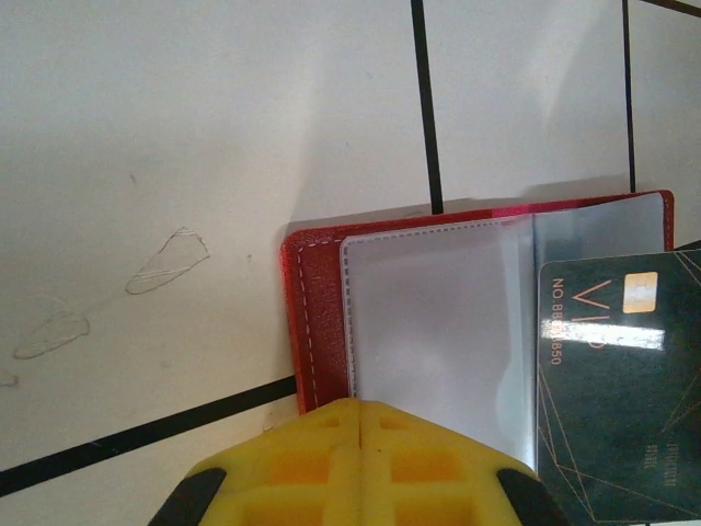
In the depth comparison of pixel [492, 373] and pixel [88, 334], the closer one is pixel [88, 334].
From the viewpoint of this photo, pixel [130, 84] is 7 centimeters away.
Pixel [624, 418] sits 12 centimeters from the camera.
